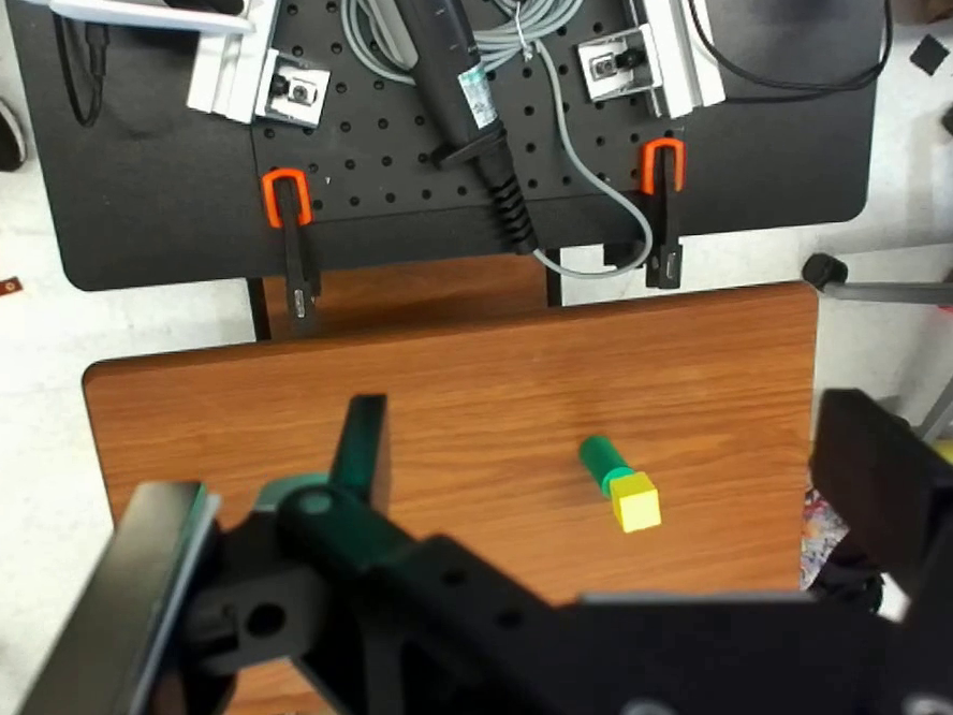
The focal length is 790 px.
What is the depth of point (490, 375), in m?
0.642
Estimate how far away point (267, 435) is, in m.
0.628
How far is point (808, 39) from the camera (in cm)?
59.0
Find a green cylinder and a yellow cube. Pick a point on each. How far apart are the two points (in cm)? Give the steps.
Green cylinder: pixel (599, 455), depth ~ 65.4 cm
Yellow cube: pixel (632, 493), depth ~ 60.3 cm
Offset across the image ~ 2.7 cm
Depth offset = 65.4 - 60.3 = 5.1 cm
Distance = sqrt(offset across the image**2 + depth offset**2) = sqrt(2.7**2 + 5.1**2) = 5.8 cm
